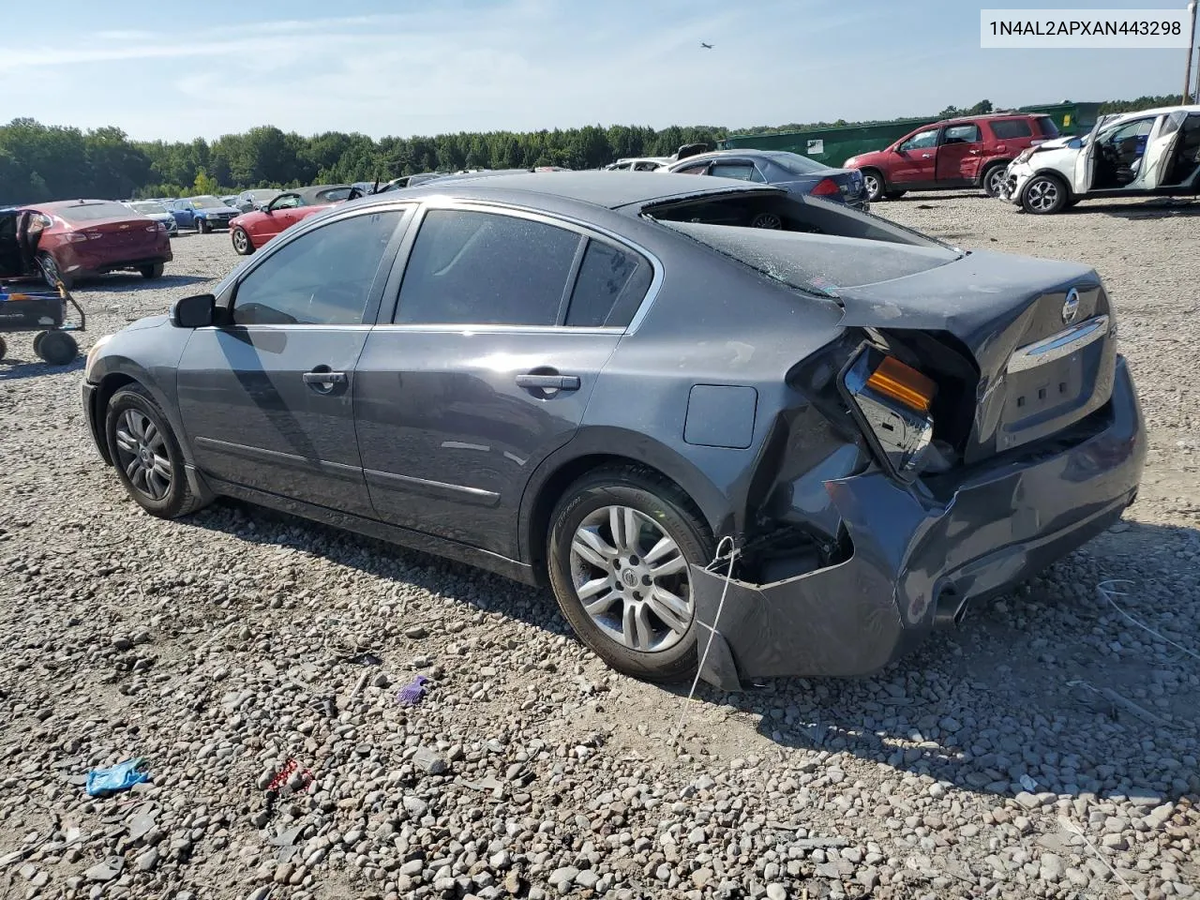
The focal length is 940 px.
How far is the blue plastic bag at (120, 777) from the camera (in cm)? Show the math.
Opposite edges: (85, 791), (147, 772)
True span ≈ 20.2 cm
Span in the image = √((147 - 85)² + (791 - 772)²) = 65 px
Distance = focal length × true span / span in the image = 940 × 20.2 / 65 = 292.1 cm
